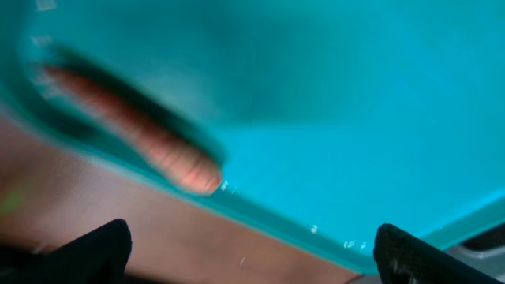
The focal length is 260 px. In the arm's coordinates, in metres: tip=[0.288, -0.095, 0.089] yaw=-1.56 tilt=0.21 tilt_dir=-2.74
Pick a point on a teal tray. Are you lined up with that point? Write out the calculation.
Teal tray: at (341, 91)
Where the gripper would land: (240, 107)
Error right in the image ≈ 0.065 m
Error up in the image ≈ 0.010 m
Image right, in the arm's axes = (cos(yaw), sin(yaw)) = (cos(-1.56), sin(-1.56)) = (0.011, -1.000)
Image up, in the arm's axes = (-sin(yaw), cos(yaw)) = (1.000, 0.011)
Move = error right × image right + error up × image up = 0.065 × (0.011, -1.000) + 0.010 × (1.000, 0.011) = (0.011, -0.065) m
New position = tip + move = (0.288, -0.095) + (0.011, -0.065) = (0.299, -0.160) m
Distance to move = √(0.011² + (-0.065)²) = 0.066 m
Lined up (within 0.02 m)? 0.066 ≥ 0.02, so no
